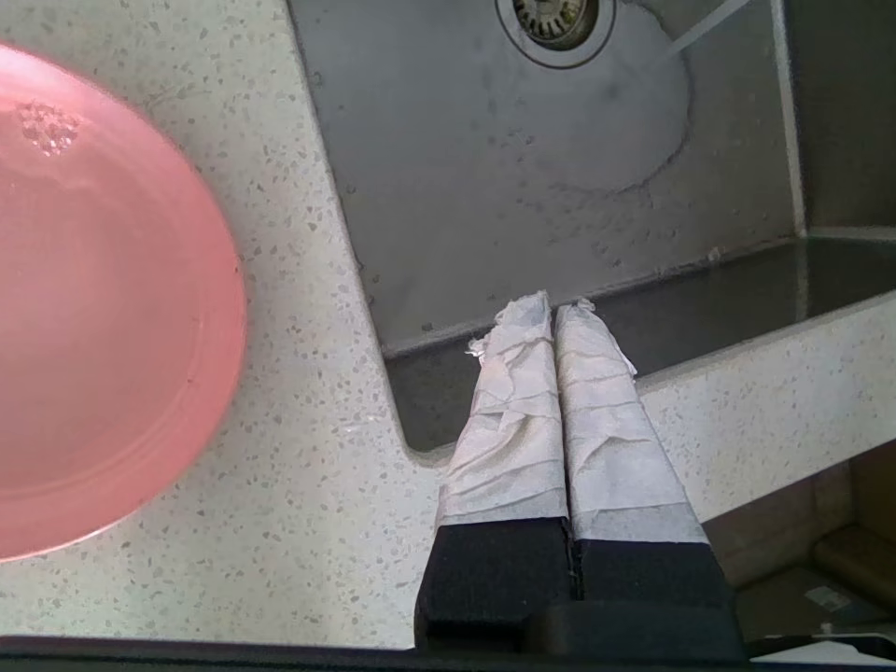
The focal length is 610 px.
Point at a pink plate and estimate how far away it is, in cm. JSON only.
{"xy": [69, 300], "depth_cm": 25.4}
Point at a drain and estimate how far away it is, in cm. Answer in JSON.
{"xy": [558, 29], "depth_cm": 54.9}
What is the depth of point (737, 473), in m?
0.38
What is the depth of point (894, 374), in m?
0.42
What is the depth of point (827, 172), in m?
0.60
